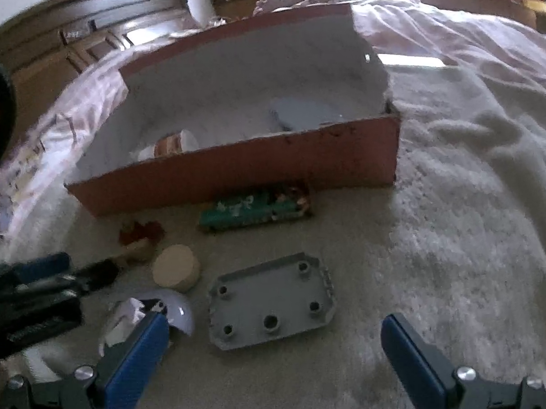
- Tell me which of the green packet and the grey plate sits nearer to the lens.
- the grey plate
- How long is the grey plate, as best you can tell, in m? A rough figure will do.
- approx. 0.07m
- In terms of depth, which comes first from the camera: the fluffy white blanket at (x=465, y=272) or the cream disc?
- the fluffy white blanket
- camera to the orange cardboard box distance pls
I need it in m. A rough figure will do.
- approx. 0.17m
